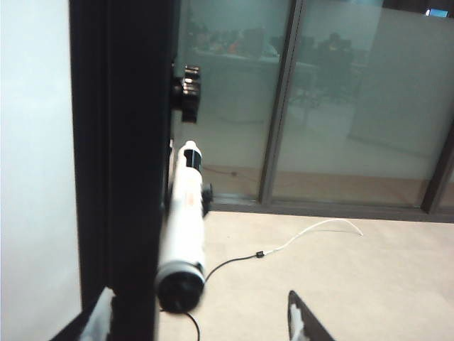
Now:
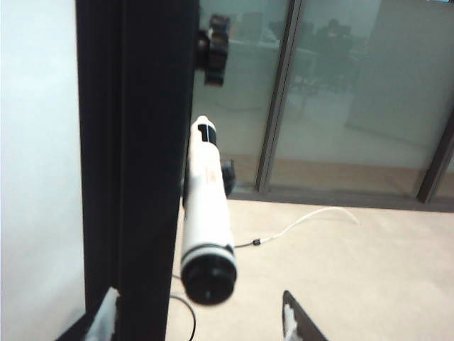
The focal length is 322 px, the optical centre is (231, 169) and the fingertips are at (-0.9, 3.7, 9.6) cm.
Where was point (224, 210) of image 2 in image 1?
[199, 230]
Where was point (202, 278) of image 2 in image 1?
[174, 291]
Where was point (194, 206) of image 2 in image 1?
[171, 227]
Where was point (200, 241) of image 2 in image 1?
[173, 259]
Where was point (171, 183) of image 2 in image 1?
[152, 207]
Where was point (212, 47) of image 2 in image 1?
[185, 93]
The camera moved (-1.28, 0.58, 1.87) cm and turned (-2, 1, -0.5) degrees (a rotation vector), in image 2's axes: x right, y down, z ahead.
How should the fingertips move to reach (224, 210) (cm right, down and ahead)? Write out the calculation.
Match in image 1: (199, 230)
Lens distortion: small
With the camera's turn undone = (199, 230) rotated by (2, -1, 0.5) degrees = (193, 218)
Parallax in x = 193 - 224 = -31 px
Pixels from centre = 193 - 231 = -38 px
Depth = (focal length * move right - pixels from centre * move ahead) / parallax = (322 * (-1.28) - (-38) * 1.87) / (-31) = (-412.16 - (-71.06)) / (-31) = -341.1 / (-31) = 11.0 cm
Right of the camera = (x - centre x) * depth / focal length = (224 - 231) * 11.0 / 322 = -0.2 cm
Down from the camera = (y - centre y) * depth / focal length = (210 - 169) * 11.0 / 322 = 1.4 cm
From the fingertips = (right, down, depth) - fingertips = (-0.2, 1.4, 11.0) - (-0.9, 3.7, 9.6) = (0.7, -2.3, 1.4) cm
Would the fingertips close on that exact spot? no
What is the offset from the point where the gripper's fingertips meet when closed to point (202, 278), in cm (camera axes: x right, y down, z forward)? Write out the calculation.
Match in image 1: (174, 291)
Lens distortion: small
With the camera's turn undone = (174, 291) rotated by (2, -1, 0.5) degrees = (168, 278)
Parallax in x = 168 - 202 = -34 px
Pixels from centre = 168 - 231 = -63 px
Depth = (focal length * move right - pixels from centre * move ahead) / parallax = (322 * (-1.28) - (-63) * 1.87) / (-34) = (-412.16 - (-117.81)) / (-34) = -294.35 / (-34) = 8.7 cm
Right of the camera = (x - centre x) * depth / focal length = (202 - 231) * 8.7 / 322 = -0.8 cm
Down from the camera = (y - centre y) * depth / focal length = (278 - 169) * 8.7 / 322 = 2.9 cm
From the fingertips = (right, down, depth) - fingertips = (-0.8, 2.9, 8.7) - (-0.9, 3.7, 9.6) = (0.1, -0.8, -0.9) cm
Would the fingertips close on that exact spot? maybe
